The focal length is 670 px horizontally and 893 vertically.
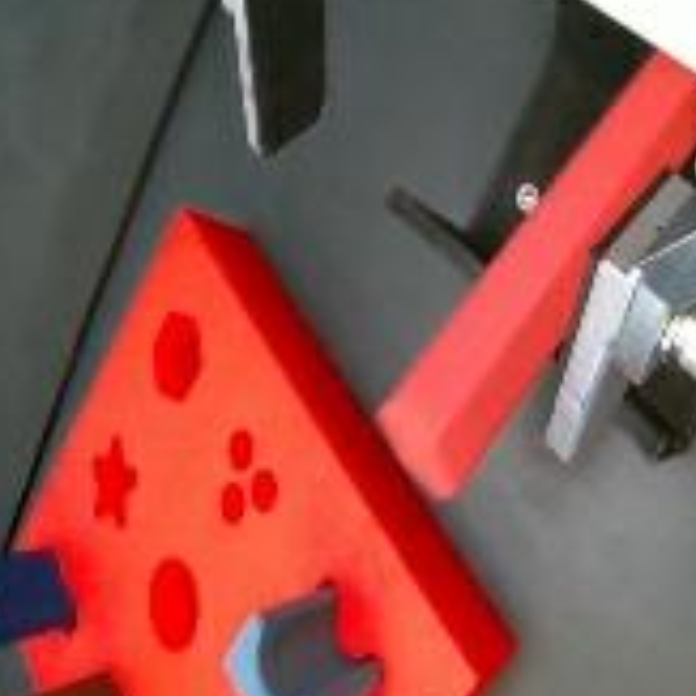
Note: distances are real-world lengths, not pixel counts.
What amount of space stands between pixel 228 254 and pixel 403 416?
0.588 ft

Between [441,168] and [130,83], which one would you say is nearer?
[441,168]

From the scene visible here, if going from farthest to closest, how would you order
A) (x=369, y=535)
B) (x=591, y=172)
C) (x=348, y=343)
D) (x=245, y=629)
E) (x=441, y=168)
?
1. (x=348, y=343)
2. (x=441, y=168)
3. (x=369, y=535)
4. (x=245, y=629)
5. (x=591, y=172)

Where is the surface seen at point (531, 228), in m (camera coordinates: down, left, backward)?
(-0.030, -0.061, -0.222)

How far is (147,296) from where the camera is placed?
0.365 metres

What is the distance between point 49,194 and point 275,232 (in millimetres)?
158

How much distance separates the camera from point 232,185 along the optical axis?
40.4cm

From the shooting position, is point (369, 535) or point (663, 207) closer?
point (663, 207)

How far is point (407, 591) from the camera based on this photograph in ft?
0.889

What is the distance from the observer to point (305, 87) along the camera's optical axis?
173 millimetres

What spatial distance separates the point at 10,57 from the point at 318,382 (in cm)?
24.6

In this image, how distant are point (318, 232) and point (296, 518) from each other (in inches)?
4.87

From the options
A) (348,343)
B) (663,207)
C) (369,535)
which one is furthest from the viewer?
(348,343)

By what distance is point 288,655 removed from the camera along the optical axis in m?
0.261

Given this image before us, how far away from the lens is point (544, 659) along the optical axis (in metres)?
0.288

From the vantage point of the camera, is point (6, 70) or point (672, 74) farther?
point (6, 70)

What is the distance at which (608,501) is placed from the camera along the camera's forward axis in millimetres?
278

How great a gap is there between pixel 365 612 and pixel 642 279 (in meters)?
0.207

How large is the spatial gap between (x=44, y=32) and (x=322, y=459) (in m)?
0.267

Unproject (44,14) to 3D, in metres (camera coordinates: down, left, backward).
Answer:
(-0.147, 0.178, -0.403)

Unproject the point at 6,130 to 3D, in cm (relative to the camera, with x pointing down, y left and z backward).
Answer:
(-10.0, 20.9, -41.8)

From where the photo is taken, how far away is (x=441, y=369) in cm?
20.5

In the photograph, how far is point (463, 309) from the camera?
21.3 centimetres
